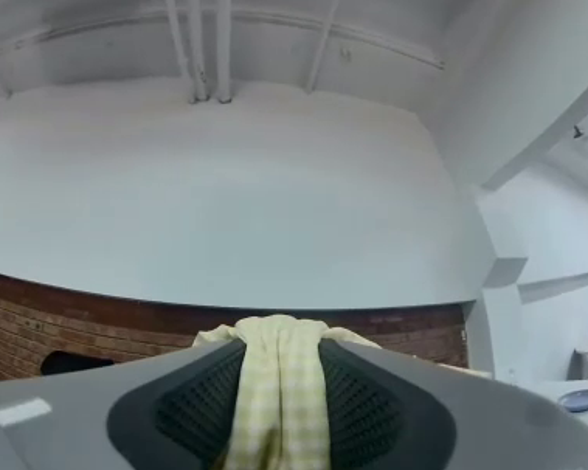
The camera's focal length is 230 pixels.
Straight-line distance, pixel (200, 301) to pixel (233, 304)? I need it in millimetres. 151
How far is pixel (233, 304) from where the picture was taken? I need it in millimetres. 1037
From this vantage point, how far off is pixel (200, 301)? I need it in millimetres. 1011
